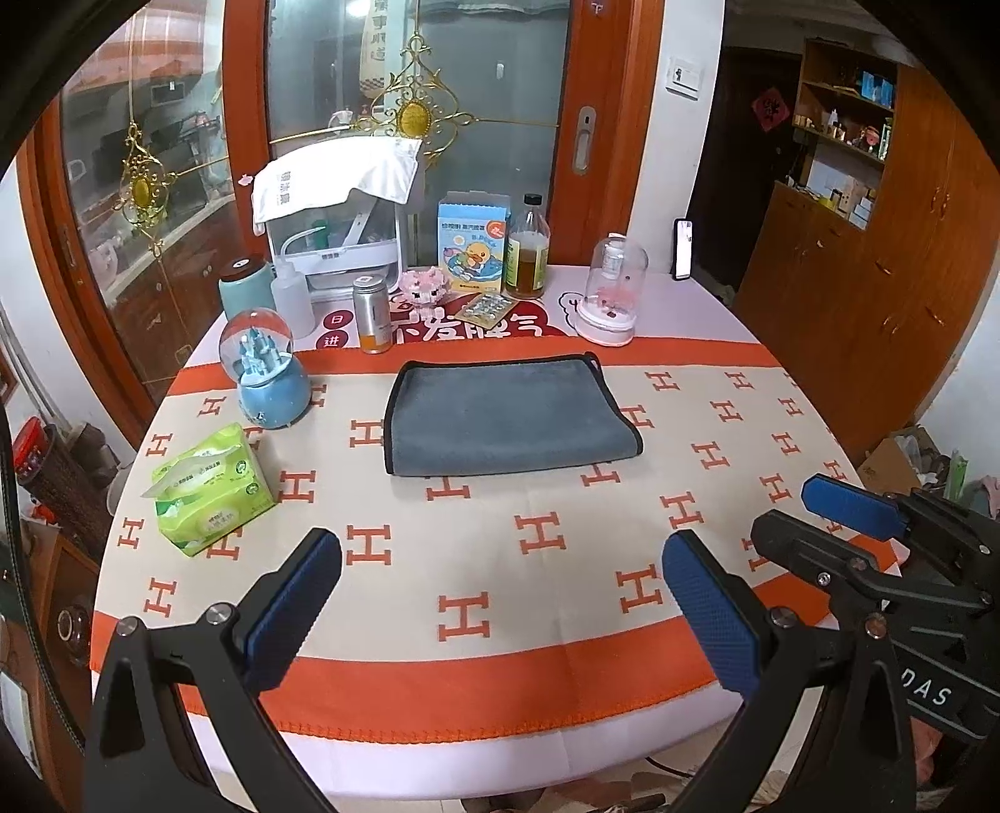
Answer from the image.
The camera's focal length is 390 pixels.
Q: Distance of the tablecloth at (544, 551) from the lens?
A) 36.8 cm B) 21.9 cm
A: A
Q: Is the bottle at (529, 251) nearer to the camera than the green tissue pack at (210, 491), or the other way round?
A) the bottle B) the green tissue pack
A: B
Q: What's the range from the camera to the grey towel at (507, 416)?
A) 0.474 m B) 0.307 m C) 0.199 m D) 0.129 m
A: A
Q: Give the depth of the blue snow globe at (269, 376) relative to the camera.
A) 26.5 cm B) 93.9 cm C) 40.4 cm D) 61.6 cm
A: C
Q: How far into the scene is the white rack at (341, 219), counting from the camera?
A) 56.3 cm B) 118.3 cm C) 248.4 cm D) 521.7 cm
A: A
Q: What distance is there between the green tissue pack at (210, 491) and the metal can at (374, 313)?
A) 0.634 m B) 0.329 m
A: B
